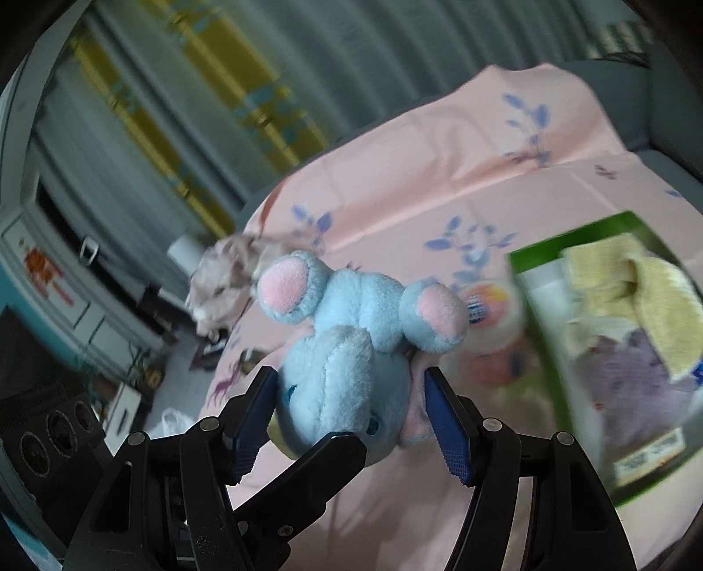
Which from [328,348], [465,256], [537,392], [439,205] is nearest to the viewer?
[328,348]

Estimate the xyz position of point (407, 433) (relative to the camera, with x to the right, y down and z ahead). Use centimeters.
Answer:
(2.8, 6.3, 11.6)

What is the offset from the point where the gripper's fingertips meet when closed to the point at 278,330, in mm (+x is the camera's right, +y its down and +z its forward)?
(-147, 26, 414)

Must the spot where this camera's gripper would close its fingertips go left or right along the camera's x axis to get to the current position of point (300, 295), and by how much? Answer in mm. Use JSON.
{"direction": "left", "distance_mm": 21}

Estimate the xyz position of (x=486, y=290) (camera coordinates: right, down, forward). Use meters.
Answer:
(0.114, -0.008, 0.206)

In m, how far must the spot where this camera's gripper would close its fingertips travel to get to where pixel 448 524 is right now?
0.20

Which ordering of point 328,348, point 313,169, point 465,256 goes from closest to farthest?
point 328,348 → point 465,256 → point 313,169

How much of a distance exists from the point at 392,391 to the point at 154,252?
1.70 m

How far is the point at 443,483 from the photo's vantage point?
20.6 centimetres

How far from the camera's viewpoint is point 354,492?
24.5 cm

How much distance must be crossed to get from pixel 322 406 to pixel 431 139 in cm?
59.2

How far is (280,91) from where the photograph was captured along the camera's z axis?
777 millimetres

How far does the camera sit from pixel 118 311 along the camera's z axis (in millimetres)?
1749

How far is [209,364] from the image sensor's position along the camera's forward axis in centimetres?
140.5

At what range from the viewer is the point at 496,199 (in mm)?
435

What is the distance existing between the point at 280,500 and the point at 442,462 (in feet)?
0.73

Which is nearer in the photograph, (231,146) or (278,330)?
(278,330)

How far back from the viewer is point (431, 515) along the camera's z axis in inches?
7.40

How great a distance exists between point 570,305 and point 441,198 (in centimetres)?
39.3

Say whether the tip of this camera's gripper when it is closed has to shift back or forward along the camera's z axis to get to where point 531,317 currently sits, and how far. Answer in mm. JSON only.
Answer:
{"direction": "forward", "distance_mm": 83}

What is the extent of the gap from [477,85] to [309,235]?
567 millimetres

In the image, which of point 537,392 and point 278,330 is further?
point 278,330

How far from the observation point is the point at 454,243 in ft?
1.40

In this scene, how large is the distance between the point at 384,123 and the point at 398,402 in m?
0.64

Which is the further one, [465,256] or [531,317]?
[465,256]

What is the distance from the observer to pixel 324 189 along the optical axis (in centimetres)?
61.6

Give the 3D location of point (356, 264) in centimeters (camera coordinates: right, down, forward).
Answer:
(1.5, -7.3, 55.1)
